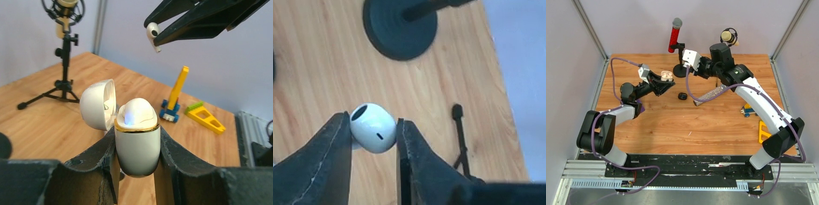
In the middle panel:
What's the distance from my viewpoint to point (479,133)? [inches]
Its depth is about 23.5 in.
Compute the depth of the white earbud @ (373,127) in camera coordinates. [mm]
I'd say 142 mm.
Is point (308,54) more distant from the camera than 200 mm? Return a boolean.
true
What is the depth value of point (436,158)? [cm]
Approximately 10.2 cm.
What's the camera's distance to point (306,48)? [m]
Roughly 0.453 m from the viewpoint.
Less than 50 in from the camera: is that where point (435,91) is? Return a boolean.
true
